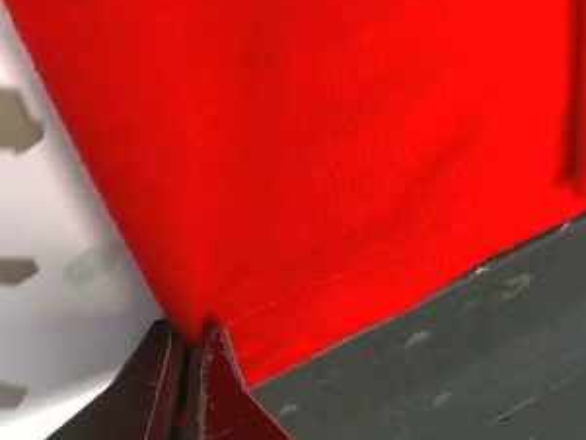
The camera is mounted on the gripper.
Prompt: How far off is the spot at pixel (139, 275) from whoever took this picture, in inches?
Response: 5.4 inches

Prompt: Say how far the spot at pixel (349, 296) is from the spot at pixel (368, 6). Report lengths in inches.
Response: 2.4 inches

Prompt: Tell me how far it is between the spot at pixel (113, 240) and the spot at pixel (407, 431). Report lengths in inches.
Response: 4.4 inches

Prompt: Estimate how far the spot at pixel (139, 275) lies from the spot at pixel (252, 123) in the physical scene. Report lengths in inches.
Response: 1.4 inches

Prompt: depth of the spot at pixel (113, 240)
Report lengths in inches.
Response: 5.1 inches

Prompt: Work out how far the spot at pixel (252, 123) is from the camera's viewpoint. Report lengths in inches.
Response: 4.9 inches

